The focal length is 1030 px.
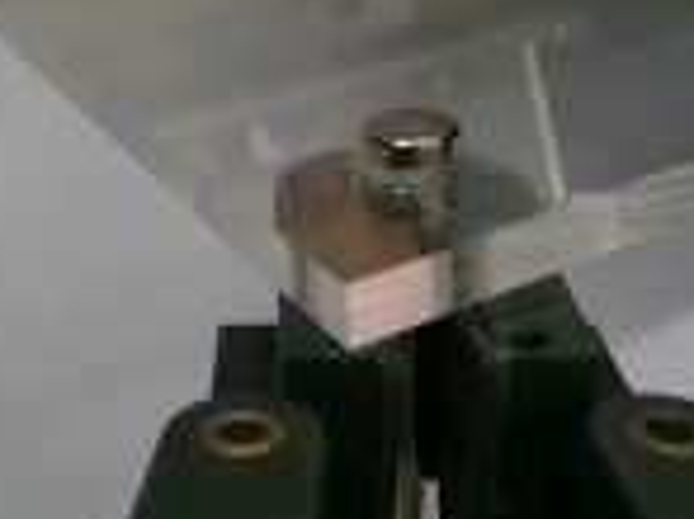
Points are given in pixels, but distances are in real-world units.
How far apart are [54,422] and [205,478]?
100mm

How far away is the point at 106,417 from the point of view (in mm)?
162

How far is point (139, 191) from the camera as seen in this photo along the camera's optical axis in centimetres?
19.8

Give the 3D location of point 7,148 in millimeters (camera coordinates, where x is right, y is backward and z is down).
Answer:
(-68, -200, -22)

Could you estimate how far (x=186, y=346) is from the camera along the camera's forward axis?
174 mm

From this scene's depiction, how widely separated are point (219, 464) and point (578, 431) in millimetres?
27

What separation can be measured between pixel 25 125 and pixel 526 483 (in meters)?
0.15

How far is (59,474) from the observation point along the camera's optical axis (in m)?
0.15

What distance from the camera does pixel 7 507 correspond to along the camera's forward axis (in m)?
0.15

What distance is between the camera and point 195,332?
17.6cm

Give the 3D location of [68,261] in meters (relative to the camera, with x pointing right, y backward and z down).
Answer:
(-0.051, -0.183, 0.000)

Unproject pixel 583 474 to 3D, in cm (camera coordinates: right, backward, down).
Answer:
(1.7, -7.5, 1.5)

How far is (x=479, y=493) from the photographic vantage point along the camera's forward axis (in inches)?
3.18

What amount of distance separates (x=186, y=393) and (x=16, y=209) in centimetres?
5.3

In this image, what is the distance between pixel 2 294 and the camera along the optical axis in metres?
0.18

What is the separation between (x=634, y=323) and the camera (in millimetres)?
193
